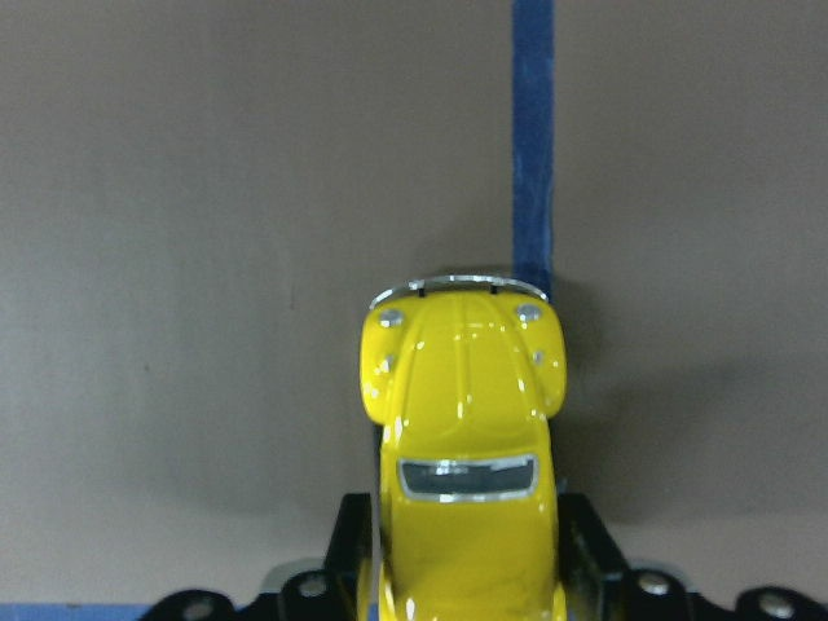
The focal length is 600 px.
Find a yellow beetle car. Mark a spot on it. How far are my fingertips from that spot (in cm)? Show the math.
Where the fingertips would meet: pixel (464, 528), depth: about 16.0 cm
Yellow beetle car: pixel (463, 362), depth: about 13.4 cm
Forward = object depth - fingertip depth = 13.4 - 16.0 = -2.6 cm
Right of the fingertips: about -0.2 cm
Down from the fingertips: about -4.6 cm
Straight-line distance = sqrt(forward^2 + right^2 + down^2) = sqrt((-2.6)^2 + (-0.2)^2 + (-4.6)^2) = 5.3 cm
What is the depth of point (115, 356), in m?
0.159
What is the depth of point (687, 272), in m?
0.155
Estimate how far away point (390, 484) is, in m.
0.131
